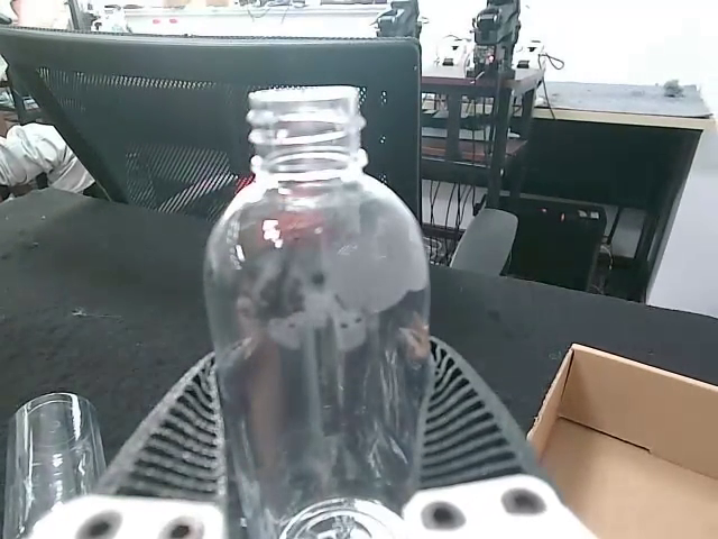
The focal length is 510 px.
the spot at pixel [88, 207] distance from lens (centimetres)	57.5
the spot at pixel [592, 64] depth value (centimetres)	155.2
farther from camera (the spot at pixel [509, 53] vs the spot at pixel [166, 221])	spot at pixel [509, 53]
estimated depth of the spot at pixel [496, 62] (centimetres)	105.8
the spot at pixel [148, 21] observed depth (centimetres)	218.3
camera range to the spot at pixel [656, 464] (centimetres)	25.8
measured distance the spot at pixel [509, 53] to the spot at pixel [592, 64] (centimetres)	64.9
